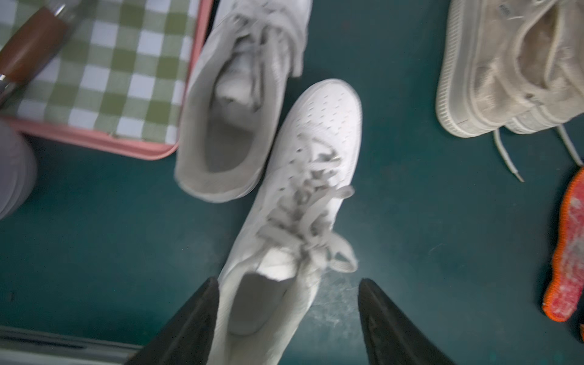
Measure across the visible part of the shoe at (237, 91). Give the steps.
Physical size ≈ 6.9 cm
Edges: (192, 74), (280, 109)
Size in the image = √((280 − 192)² + (109 − 74)²) = 95 px
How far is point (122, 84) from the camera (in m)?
0.220
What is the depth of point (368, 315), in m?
0.084
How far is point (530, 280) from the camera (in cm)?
29.3
